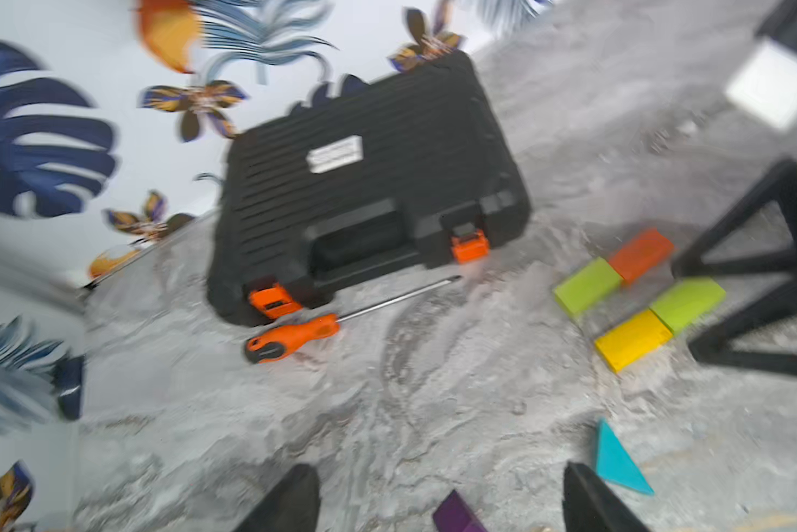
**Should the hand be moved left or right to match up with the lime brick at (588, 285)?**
Right

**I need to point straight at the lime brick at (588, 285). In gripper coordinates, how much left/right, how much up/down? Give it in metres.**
Right 0.149 m and down 0.084 m

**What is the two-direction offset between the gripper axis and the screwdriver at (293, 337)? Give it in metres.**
Left 0.165 m and down 0.153 m

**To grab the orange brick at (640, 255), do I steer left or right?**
Right

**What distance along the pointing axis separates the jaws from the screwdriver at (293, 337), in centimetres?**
27.7 cm

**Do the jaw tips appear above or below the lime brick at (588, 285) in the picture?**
Below

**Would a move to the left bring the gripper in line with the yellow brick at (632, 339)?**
No

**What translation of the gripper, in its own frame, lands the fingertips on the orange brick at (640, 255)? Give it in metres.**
Right 0.203 m, down 0.059 m and forward 0.278 m

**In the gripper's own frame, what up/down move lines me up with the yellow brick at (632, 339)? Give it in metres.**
Down 0.109 m

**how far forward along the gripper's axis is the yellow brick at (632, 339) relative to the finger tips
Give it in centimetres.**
21.2 cm

